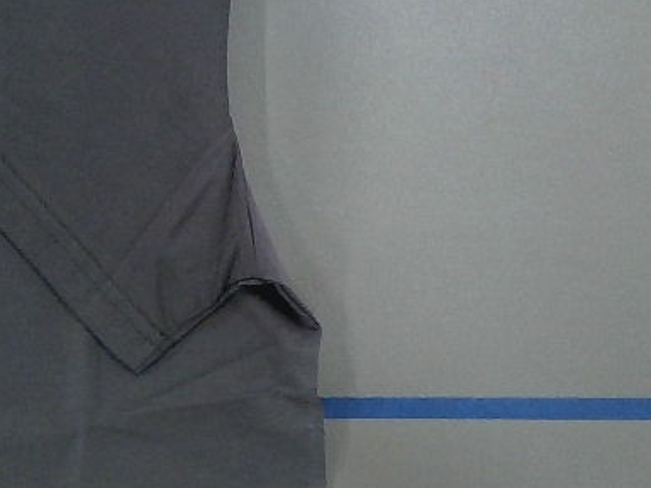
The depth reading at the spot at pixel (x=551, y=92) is 34.8cm.
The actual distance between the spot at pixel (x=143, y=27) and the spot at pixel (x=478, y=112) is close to 15.2cm.
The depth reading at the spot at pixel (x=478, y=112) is 34.8cm.
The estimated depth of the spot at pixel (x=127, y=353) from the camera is 34.5cm.
